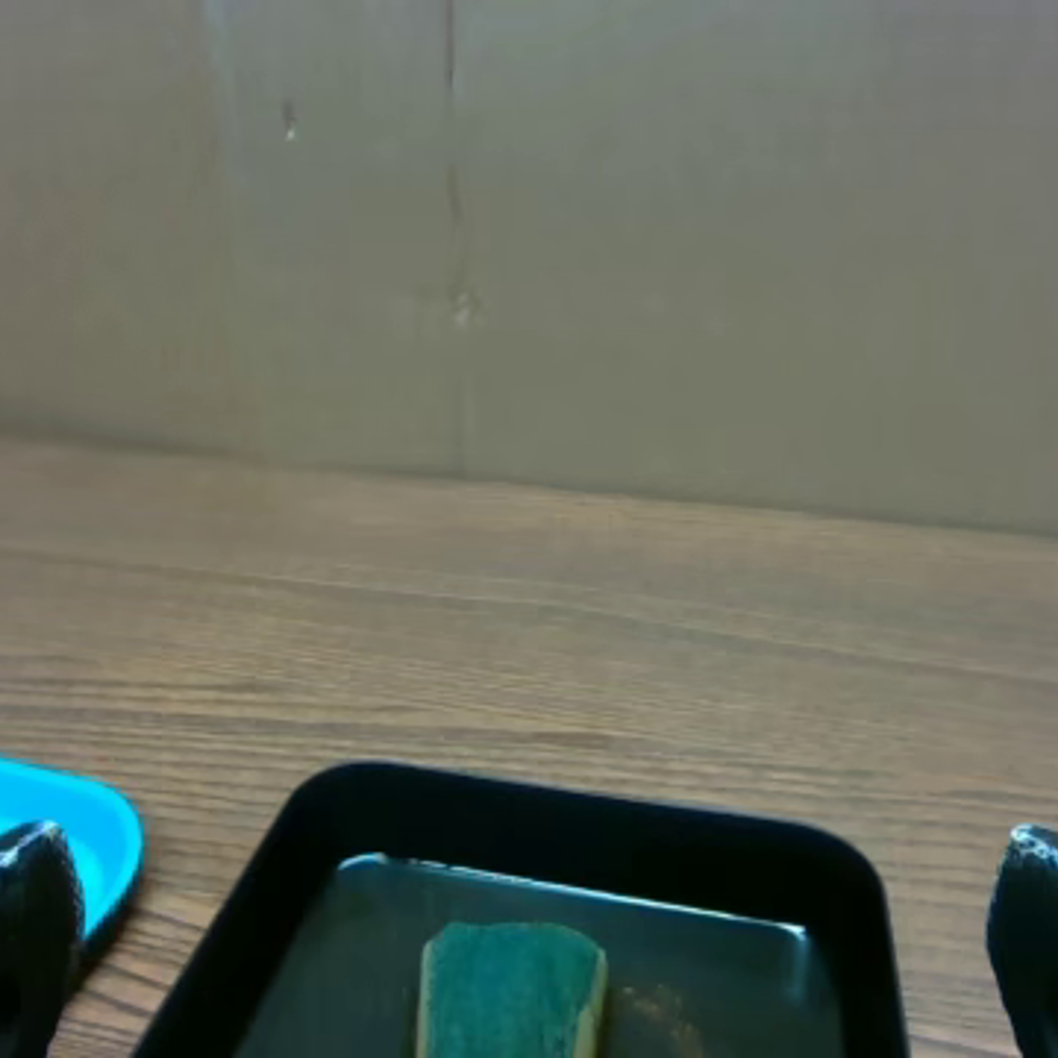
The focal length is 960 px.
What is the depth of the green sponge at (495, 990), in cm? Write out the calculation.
Real size ≈ 5.0 cm
Edges: (421, 990), (603, 990)
Apparent size = 603 - 421 = 182 px
Depth = focal length · real size / apparent size = 960 · 5.0 / 182 = 26.4 cm
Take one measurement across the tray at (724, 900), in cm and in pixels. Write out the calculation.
Real size ≈ 19.2 cm
Edges: (221, 911), (886, 911)
Apparent size = 886 - 221 = 665 px
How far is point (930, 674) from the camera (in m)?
0.46
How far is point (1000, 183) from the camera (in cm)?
52.2
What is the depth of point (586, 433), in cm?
63.6
